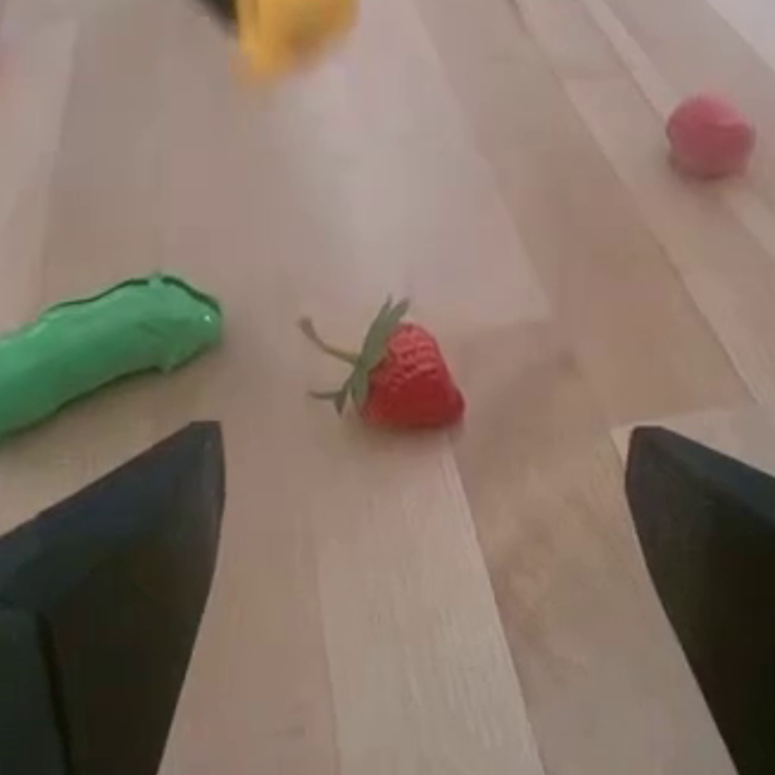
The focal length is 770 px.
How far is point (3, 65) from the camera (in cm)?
42.7
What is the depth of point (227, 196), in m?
0.334
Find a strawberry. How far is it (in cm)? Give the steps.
Pixel: (400, 393)
Opposite edges: (374, 320), (393, 427)
Size in pixels = sqrt((393 - 374)**2 + (427 - 320)**2) = 109 px
Real size ~ 3.5 cm
Distance = focal length * real size / size in pixels = 770 * 3.5 / 109 = 24.7 cm
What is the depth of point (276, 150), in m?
0.351
